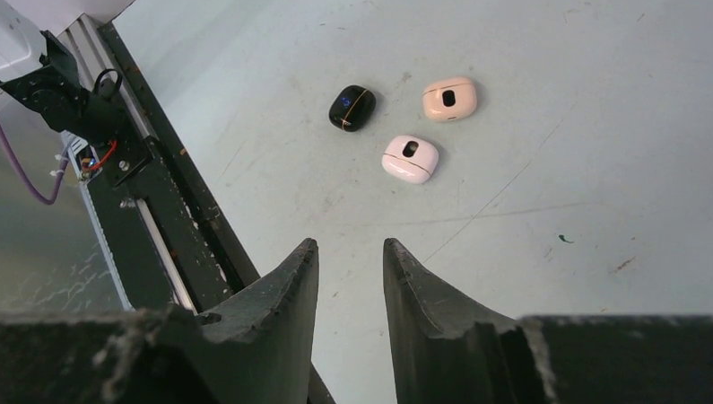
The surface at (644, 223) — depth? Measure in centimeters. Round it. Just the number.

32

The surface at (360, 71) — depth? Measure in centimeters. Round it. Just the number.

46

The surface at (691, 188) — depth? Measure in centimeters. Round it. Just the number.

32

